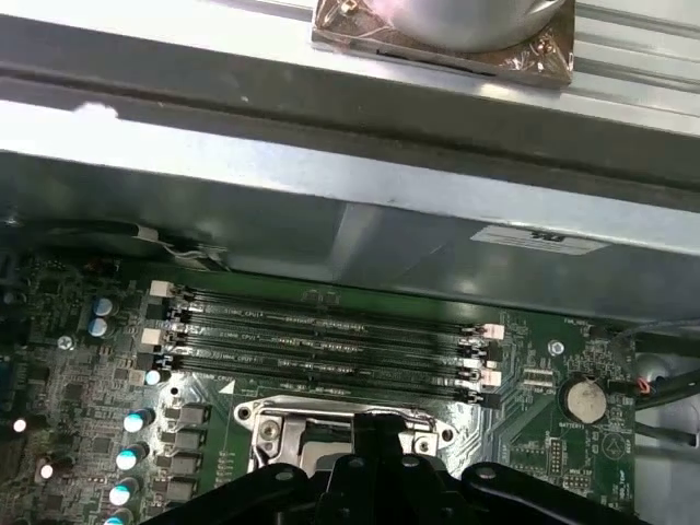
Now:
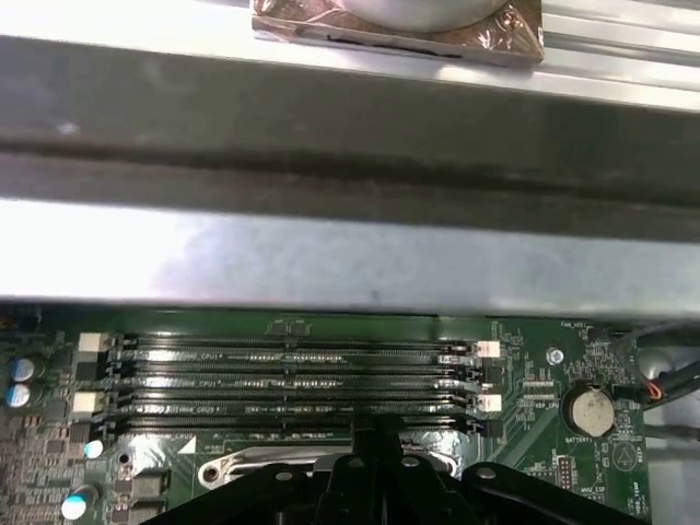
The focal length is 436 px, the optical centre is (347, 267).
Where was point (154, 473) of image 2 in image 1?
[198, 405]
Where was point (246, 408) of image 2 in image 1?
[279, 361]
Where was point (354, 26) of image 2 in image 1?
[402, 43]
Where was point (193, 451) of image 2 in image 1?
[231, 392]
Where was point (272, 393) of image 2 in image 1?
[303, 350]
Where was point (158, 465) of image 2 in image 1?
[201, 400]
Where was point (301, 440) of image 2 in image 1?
[323, 394]
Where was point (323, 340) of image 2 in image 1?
[349, 311]
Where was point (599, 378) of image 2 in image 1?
[596, 373]
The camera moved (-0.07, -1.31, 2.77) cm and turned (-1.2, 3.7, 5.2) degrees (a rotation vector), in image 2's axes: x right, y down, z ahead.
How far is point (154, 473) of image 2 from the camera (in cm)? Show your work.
Same point in image 1: (198, 405)
Lens distortion: small
Without the rotation = (198, 405) rotated by (1.2, -3.7, -5.2) degrees = (180, 413)
Parallax in y = 413 - 473 = -60 px
Pixels from centre = 413 - 267 = 146 px
Depth = (focal length * move down - pixels from centre * move ahead) / parallax = (436 * (-1.31) - 146 * 2.77) / (-60) = (-571.16 - 404.42) / (-60) = -975.58 / (-60) = 16.3 cm
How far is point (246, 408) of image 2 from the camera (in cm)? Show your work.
Same point in image 1: (279, 361)
Lens distortion: small
Without the rotation = (279, 361) rotated by (1.2, -3.7, -5.2) degrees = (259, 360)
Parallax in y = 360 - 408 = -48 px
Pixels from centre = 360 - 267 = 93 px
Depth = (focal length * move down - pixels from centre * move ahead) / parallax = (436 * (-1.31) - 93 * 2.77) / (-48) = (-571.16 - 257.61) / (-48) = -828.77 / (-48) = 17.3 cm
